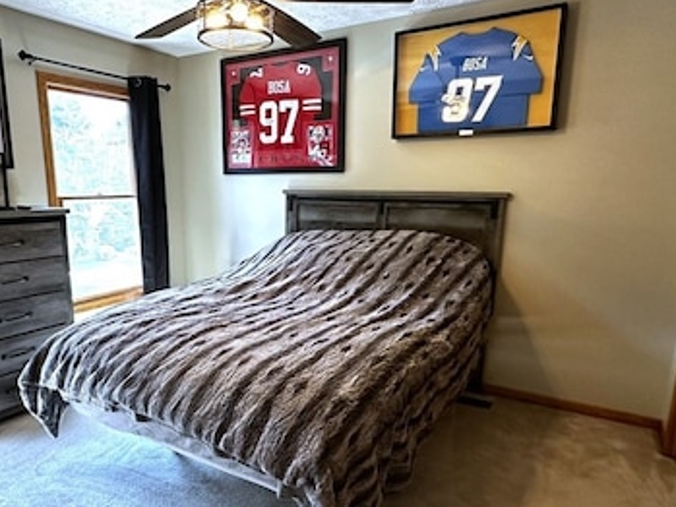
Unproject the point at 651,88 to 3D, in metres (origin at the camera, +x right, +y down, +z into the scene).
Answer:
(1.56, -0.81, 2.80)

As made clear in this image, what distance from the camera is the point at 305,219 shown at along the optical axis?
146 inches

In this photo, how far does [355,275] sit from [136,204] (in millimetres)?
2122

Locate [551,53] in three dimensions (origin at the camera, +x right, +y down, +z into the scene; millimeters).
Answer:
(1120, -1060, 2948)

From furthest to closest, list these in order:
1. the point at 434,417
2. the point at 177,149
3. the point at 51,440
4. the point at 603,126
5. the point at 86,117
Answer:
the point at 177,149, the point at 86,117, the point at 603,126, the point at 51,440, the point at 434,417

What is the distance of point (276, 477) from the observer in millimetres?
1446

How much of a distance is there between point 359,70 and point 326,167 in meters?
0.67

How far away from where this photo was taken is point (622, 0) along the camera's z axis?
2.83m

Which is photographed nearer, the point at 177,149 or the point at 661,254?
the point at 661,254

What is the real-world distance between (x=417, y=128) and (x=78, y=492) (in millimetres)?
2779

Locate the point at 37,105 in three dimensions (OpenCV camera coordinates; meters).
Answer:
(-1.97, -0.95, 3.15)

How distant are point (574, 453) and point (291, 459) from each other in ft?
5.94

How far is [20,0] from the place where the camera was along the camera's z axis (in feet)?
9.44

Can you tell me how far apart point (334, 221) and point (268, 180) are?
2.29ft

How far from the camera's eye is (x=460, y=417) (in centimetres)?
297

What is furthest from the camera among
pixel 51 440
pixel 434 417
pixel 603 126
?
pixel 603 126

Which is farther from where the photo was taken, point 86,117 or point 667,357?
point 86,117

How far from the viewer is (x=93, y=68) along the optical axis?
3517 mm

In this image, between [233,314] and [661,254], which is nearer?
[233,314]

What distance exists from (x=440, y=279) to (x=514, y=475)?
1025 millimetres

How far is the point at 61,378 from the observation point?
76.1 inches

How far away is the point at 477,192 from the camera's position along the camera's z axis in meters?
3.20

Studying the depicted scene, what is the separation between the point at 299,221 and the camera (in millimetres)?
3730
